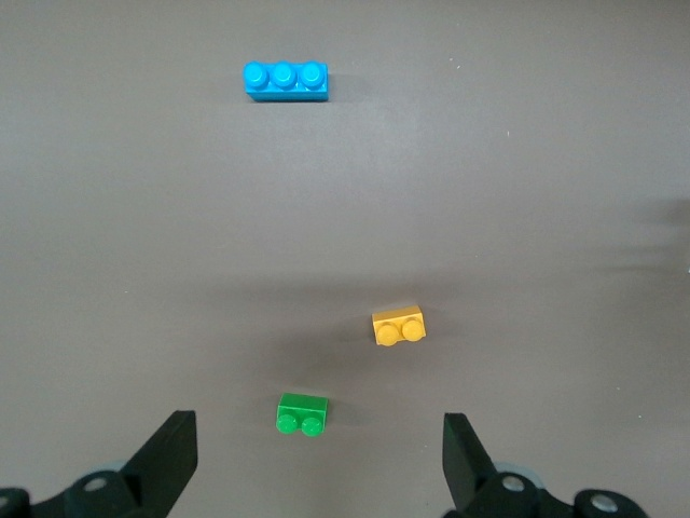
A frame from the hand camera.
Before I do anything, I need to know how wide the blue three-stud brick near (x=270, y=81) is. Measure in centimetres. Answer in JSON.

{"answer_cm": 4.6}

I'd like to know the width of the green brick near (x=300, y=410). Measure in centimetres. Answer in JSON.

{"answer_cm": 4.3}

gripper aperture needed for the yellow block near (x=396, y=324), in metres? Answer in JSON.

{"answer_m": 0.039}

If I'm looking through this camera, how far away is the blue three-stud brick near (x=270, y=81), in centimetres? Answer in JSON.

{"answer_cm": 47.3}

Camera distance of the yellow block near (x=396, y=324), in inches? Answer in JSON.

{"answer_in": 20.2}

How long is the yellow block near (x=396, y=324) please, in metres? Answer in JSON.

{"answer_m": 0.059}

